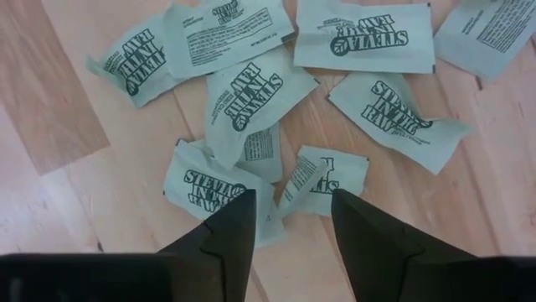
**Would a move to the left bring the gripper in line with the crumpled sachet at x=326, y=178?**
No.

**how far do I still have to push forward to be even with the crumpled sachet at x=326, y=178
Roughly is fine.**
3 cm.

